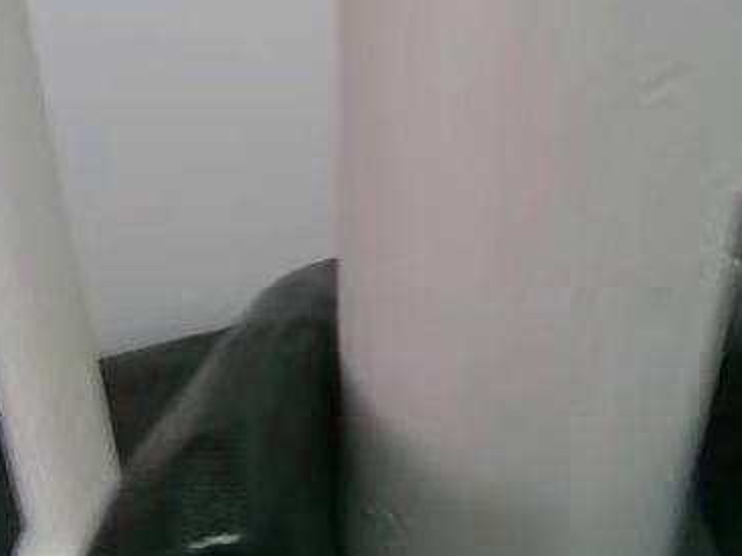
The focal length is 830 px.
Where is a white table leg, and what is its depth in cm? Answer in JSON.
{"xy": [532, 278], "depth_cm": 6.1}
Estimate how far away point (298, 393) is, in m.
0.068
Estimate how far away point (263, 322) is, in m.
0.076
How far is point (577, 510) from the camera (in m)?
0.068
